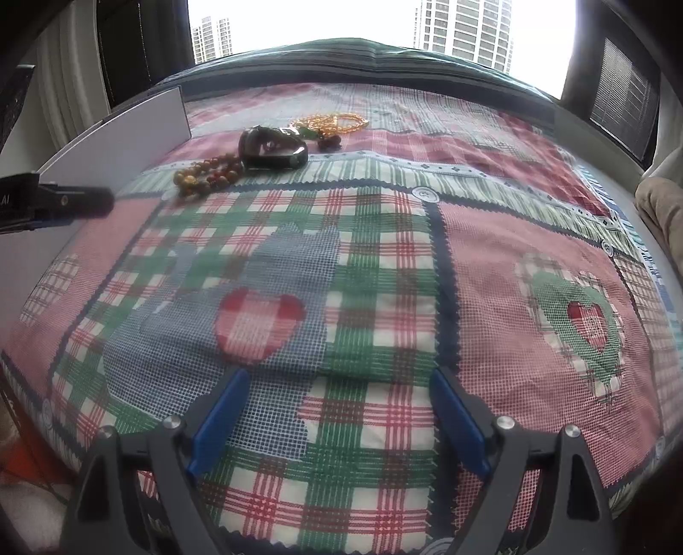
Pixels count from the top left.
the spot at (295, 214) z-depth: 18.1 centimeters
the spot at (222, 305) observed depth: 13.4 centimeters
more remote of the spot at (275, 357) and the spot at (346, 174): the spot at (346, 174)
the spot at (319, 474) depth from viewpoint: 8.7 centimeters
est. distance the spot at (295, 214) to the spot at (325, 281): 6.7 centimeters
